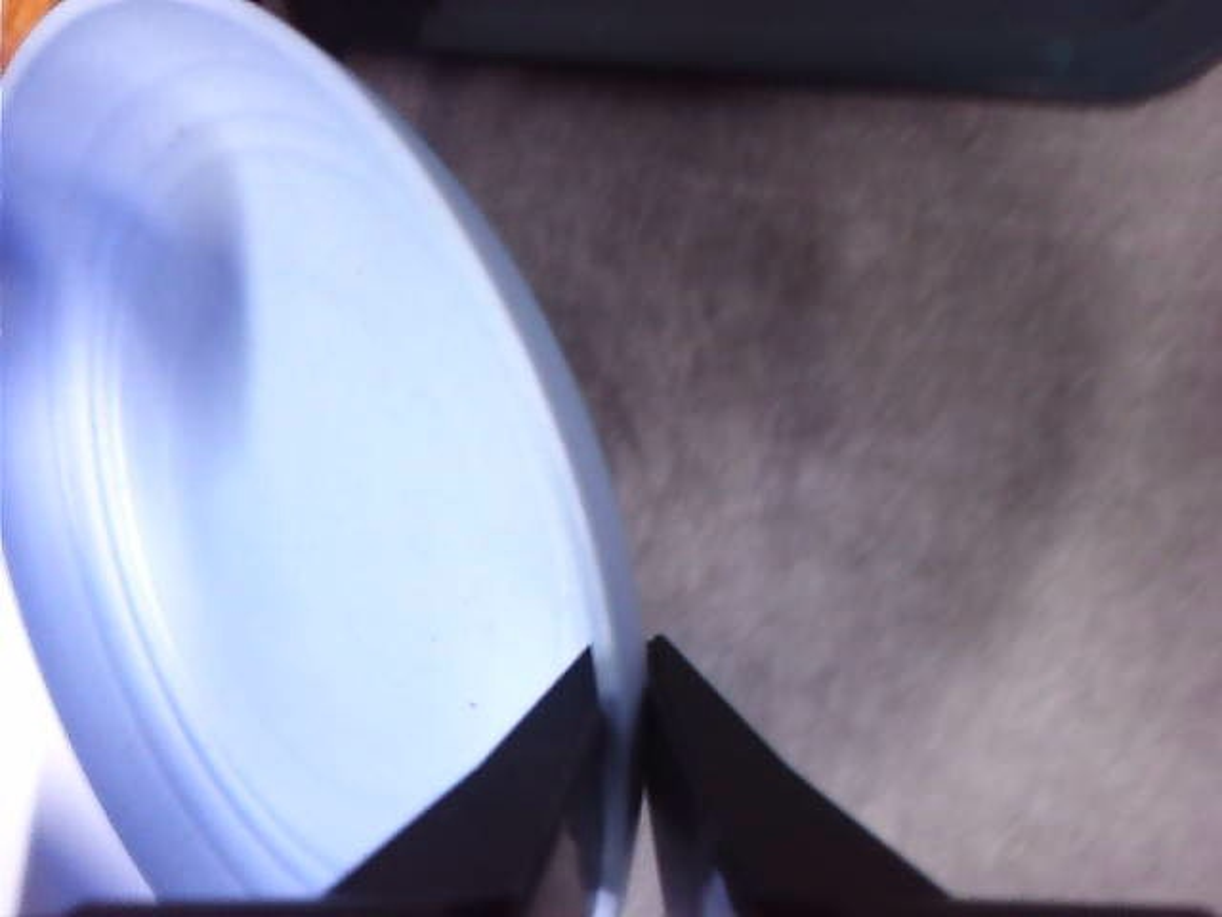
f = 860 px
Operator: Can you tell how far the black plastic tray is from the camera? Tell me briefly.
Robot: Roughly 16 cm.
